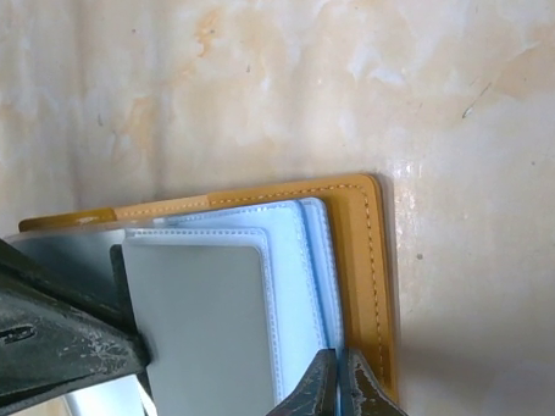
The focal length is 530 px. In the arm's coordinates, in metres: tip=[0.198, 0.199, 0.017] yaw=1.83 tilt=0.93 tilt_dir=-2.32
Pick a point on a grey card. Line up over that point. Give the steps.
Grey card: pixel (203, 344)
Going straight down, the gripper lands at: (356, 354)
Gap right in the image: about -0.048 m
Gap up in the image: about -0.001 m
Image right, in the arm's axes = (cos(yaw), sin(yaw)) = (cos(1.83), sin(1.83)) = (-0.256, 0.967)
Image up, in the arm's axes = (-sin(yaw), cos(yaw)) = (-0.967, -0.256)
Move = gap right * image right + gap up * image up = -0.048 * (-0.256, 0.967) + (-0.001) * (-0.967, -0.256) = (0.013, -0.046) m
Goal = tip + move = (0.198, 0.199) + (0.013, -0.046) = (0.211, 0.153) m
Distance to move = sqrt(0.013^2 + (-0.046)^2) = 0.048 m
Lined up to begin with (within 0.02 m)? 0.048 >= 0.02, so no
